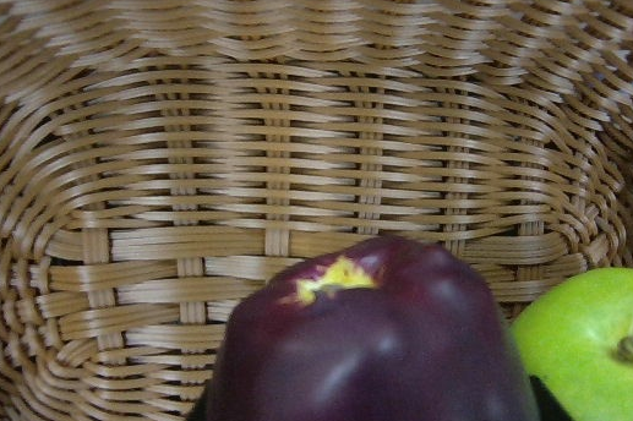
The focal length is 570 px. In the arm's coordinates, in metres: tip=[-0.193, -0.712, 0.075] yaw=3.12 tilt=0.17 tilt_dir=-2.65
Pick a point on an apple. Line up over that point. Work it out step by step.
Apple: pixel (369, 371)
Going straight down, the gripper lands at: (336, 341)
Gap right in the image ≈ -0.009 m, after correcting for the viewing angle (in raw pixels, the point is right of the landing spot)
Gap up in the image ≈ 0.024 m, after correcting for the viewing angle (in raw pixels, the point is below the landing spot)
Image right, in the arm's axes = (cos(yaw), sin(yaw)) = (cos(3.12), sin(3.12)) = (-1.000, 0.022)
Image up, in the arm's axes = (-sin(yaw), cos(yaw)) = (-0.022, -1.000)
Move = gap right × image right + gap up × image up = -0.009 × (-1.000, 0.022) + 0.024 × (-0.022, -1.000) = (0.008, -0.024) m
Target = tip + move = (-0.193, -0.712) + (0.008, -0.024) = (-0.185, -0.736) m
Distance to move = √(0.008² + (-0.024)²) = 0.025 m
Already lined up (within 0.02 m)? 0.025 ≥ 0.02, so no
